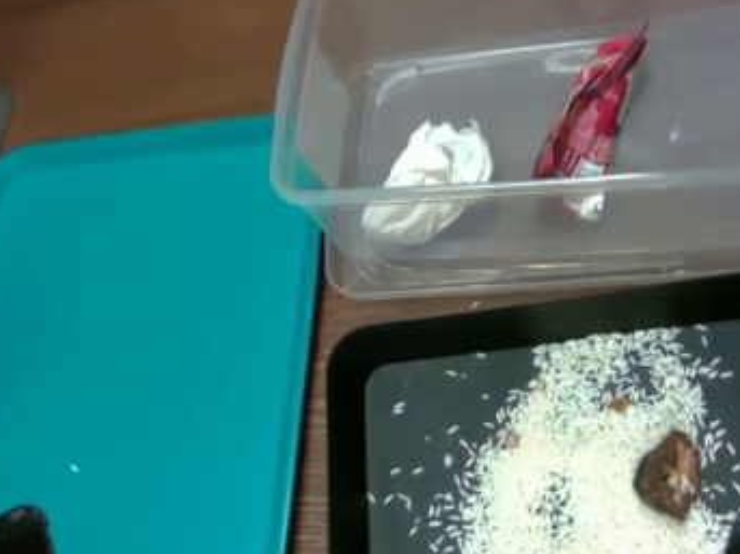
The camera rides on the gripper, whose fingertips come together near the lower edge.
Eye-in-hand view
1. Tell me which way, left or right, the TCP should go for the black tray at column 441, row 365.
right
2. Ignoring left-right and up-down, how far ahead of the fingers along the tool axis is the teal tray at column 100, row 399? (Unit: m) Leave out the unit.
0.315
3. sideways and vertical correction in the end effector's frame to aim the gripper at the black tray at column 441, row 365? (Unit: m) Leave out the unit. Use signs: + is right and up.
[0.031, -0.139]
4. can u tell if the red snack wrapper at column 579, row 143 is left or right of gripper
right
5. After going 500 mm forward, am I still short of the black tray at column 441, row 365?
no
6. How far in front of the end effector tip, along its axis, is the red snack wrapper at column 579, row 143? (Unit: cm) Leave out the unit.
35.8
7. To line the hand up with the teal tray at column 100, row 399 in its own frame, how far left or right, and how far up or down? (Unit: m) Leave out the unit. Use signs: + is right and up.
[-0.189, -0.185]
